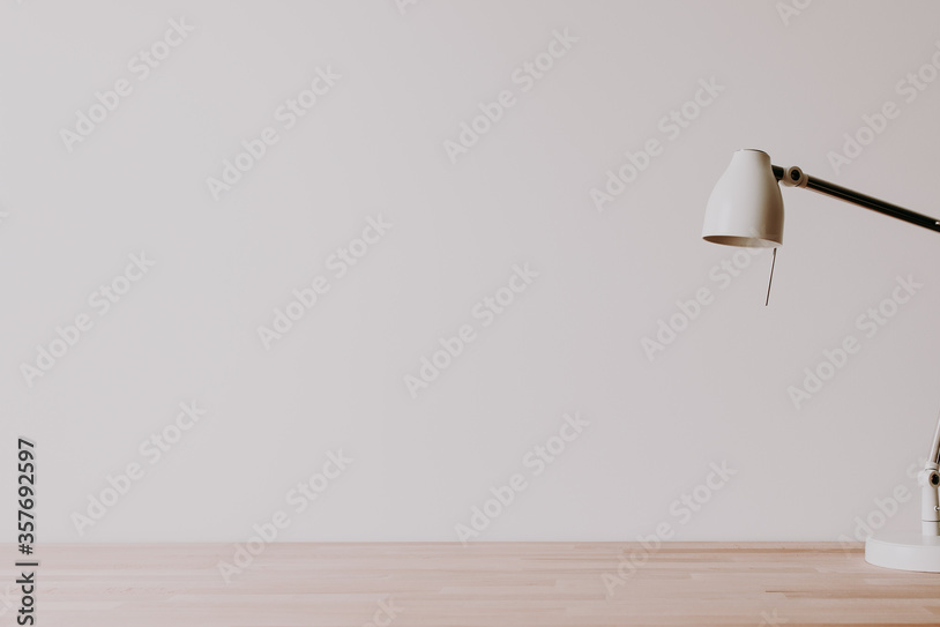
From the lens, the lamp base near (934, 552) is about 46.1 inches away.
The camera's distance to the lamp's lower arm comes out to 48.8 inches.
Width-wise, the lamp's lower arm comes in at 0.7 inches.
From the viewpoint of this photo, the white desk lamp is 44.3 inches away.
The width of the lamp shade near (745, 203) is 4.4 inches.
